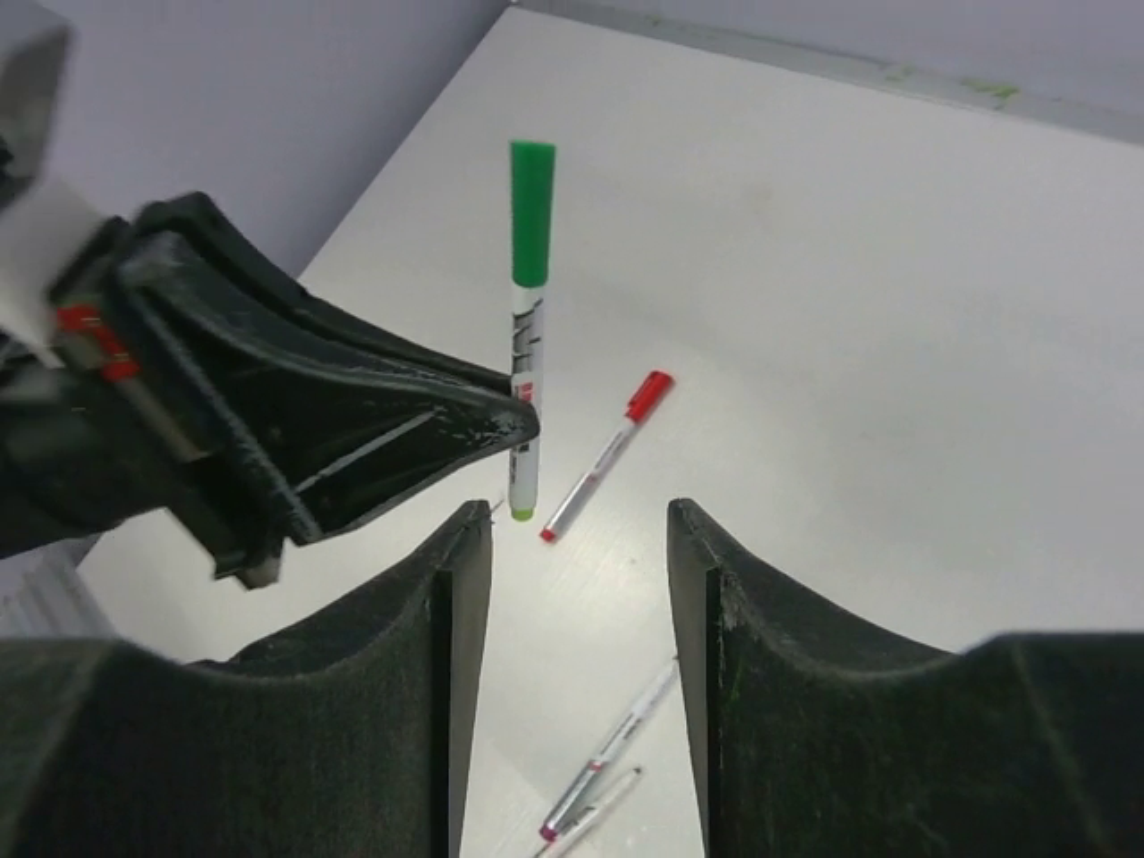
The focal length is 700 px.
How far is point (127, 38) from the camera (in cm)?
53.3
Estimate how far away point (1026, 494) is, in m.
0.383
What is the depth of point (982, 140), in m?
0.471
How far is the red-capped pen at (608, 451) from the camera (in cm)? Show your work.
Real span: about 13.9 cm
Edge pixels: (545, 538), (665, 373)
Span in the image = sqrt((665 - 545)^2 + (538 - 373)^2) = 204 px
Depth = focal length * real span / span in the image = 700 * 13.9 / 204 = 47.7 cm
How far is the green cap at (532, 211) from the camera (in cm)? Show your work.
Real span: about 4.0 cm
Edge pixels: (532, 142), (532, 286)
Span in the image = 286 - 142 = 144 px
Depth = focal length * real span / span in the image = 700 * 4.0 / 144 = 19.4 cm
